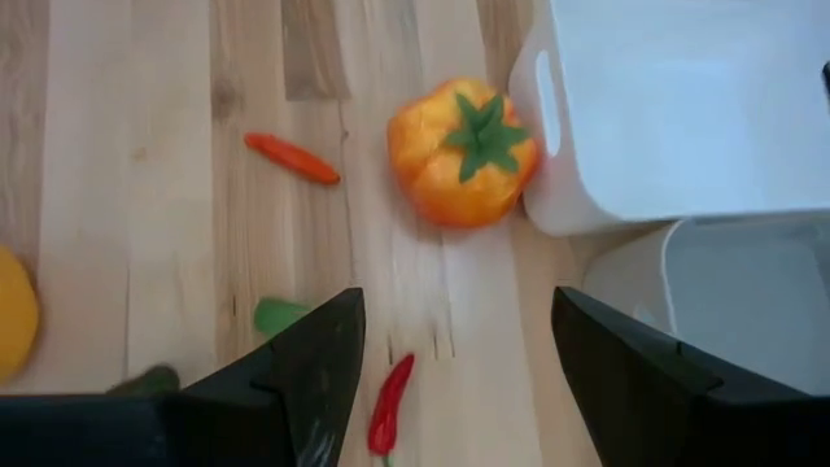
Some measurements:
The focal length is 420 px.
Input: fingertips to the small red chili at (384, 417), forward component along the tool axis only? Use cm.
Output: 8.0 cm forward.
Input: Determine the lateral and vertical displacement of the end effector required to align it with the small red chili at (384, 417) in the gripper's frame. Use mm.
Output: The gripper should go 30 mm to the left and 113 mm down.
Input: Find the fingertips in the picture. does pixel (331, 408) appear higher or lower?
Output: Pixel (331, 408) is lower in the picture.
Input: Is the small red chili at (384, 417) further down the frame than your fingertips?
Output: Yes.
